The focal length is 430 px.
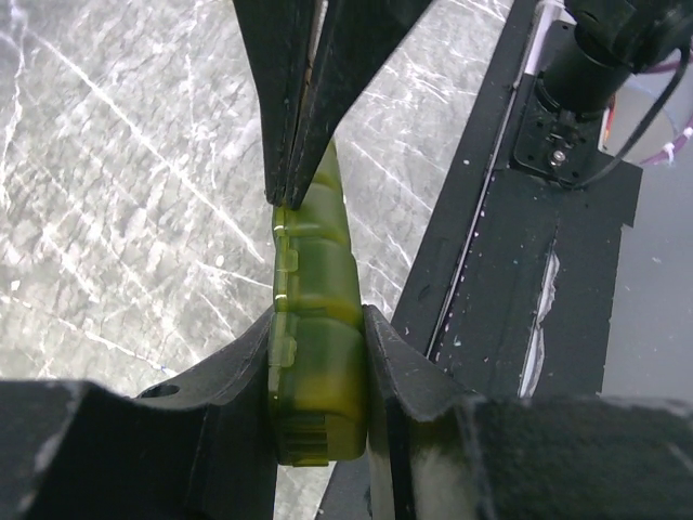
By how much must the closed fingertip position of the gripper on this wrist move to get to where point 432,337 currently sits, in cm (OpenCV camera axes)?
(6.9, 3.7, 15.8)

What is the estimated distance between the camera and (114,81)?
0.37 metres

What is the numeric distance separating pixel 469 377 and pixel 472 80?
281 millimetres

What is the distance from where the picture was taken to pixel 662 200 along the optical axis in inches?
14.25

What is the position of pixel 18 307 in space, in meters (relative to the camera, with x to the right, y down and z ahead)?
(-0.226, 0.031, 0.290)

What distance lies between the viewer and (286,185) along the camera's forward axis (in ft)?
0.41

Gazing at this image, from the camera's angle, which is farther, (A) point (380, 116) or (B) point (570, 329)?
(A) point (380, 116)

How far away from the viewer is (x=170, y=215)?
1.070ft

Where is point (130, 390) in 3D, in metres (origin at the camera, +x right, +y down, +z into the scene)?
(-0.140, 0.083, 0.274)

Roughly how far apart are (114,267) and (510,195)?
316 millimetres

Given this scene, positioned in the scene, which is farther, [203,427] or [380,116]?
[380,116]

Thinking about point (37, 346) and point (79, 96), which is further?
point (79, 96)

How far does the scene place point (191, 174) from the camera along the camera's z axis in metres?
0.34

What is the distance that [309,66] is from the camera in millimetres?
93

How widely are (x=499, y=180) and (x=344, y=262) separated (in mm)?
277

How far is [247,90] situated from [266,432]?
1.156 ft

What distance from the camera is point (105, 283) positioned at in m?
0.30

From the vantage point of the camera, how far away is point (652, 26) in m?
0.28

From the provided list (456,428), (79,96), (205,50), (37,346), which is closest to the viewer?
(456,428)

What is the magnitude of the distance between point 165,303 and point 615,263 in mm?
344

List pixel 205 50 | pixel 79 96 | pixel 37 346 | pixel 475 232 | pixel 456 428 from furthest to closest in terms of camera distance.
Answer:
pixel 205 50
pixel 79 96
pixel 475 232
pixel 37 346
pixel 456 428

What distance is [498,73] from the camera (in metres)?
0.42

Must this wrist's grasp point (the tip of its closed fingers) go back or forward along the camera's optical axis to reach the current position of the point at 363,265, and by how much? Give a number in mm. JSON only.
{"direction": "forward", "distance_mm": 172}

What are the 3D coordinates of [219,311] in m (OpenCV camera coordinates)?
(-0.089, 0.034, 0.299)

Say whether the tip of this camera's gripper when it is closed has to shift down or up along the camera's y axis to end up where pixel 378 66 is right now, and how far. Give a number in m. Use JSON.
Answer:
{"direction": "up", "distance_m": 0.058}

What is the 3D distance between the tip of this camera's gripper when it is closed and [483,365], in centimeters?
18.7

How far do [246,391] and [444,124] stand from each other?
0.36 meters
